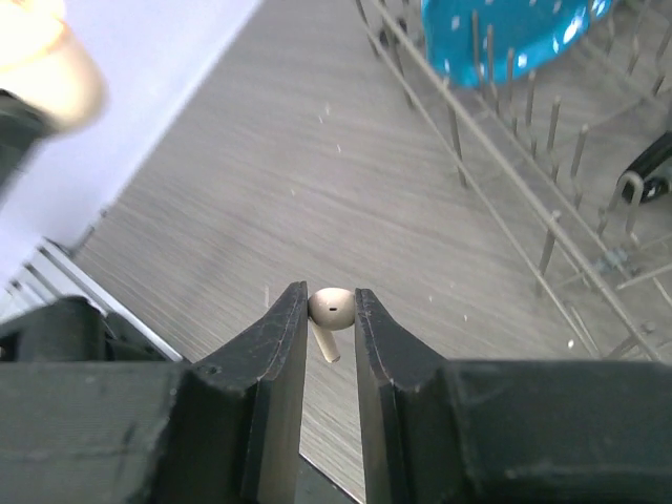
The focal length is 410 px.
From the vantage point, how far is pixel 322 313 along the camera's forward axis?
145 millimetres

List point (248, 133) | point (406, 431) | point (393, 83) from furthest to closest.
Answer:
1. point (248, 133)
2. point (393, 83)
3. point (406, 431)

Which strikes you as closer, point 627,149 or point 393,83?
point 627,149

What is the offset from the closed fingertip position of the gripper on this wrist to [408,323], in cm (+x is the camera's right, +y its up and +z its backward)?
(6.6, -4.6, -21.4)

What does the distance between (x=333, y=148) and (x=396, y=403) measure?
0.442m

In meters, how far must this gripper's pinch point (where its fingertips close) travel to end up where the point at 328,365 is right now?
0.240

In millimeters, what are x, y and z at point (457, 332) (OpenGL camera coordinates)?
(101, -68, -345)

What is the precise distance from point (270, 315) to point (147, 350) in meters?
0.379

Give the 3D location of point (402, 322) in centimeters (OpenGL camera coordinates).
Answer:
(5.8, -6.4, -36.6)

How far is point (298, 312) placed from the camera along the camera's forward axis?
0.123 m

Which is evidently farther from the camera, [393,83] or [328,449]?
[393,83]

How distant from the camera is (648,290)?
30.5cm

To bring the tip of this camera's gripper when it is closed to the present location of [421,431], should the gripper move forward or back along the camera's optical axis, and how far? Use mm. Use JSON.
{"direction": "back", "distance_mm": 98}

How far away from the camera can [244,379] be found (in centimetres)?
7.0

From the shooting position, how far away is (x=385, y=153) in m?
0.445

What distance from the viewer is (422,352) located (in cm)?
8.8

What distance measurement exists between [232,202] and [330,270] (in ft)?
0.548

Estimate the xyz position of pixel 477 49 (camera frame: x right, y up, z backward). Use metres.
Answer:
(0.116, 0.167, -0.339)

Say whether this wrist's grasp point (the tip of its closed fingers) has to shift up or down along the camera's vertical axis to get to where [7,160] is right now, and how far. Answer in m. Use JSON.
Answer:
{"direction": "up", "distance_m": 0.049}

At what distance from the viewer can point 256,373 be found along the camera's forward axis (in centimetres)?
7.5

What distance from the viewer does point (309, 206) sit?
45.4 cm

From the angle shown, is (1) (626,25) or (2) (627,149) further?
(1) (626,25)

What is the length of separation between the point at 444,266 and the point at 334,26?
1.260 ft

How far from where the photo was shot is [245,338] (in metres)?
0.096

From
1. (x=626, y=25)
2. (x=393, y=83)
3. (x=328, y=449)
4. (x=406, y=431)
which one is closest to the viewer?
(x=406, y=431)

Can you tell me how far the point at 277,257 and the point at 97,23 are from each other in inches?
16.57

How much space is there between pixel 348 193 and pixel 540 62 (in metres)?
0.217
